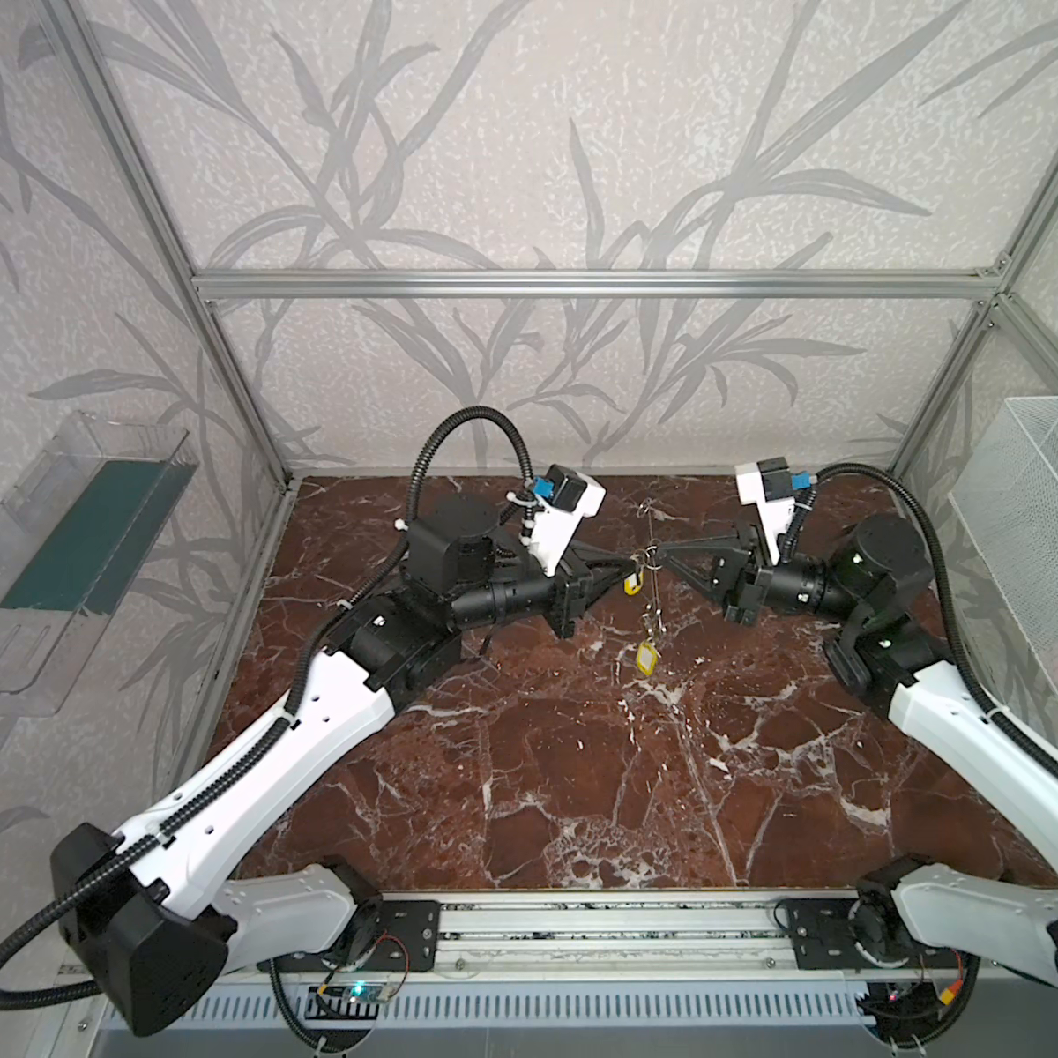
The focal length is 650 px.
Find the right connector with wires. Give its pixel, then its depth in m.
(948, 995), 0.707 m
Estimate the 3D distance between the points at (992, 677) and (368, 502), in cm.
109.1
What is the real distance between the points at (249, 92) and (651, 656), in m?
0.828
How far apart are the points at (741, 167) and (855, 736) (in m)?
0.797
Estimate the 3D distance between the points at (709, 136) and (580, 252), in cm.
22.5
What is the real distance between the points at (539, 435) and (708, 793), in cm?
68.9
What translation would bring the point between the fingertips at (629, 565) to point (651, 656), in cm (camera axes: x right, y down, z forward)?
2.2, 9.2, 0.7
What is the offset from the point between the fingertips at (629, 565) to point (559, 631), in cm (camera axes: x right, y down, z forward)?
-7.0, 5.6, -6.4
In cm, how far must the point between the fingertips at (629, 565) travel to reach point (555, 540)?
11.1
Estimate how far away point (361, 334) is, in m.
1.058
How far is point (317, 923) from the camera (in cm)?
60.5
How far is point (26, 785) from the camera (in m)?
0.692
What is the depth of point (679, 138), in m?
0.844
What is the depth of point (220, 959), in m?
0.448
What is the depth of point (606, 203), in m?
0.905
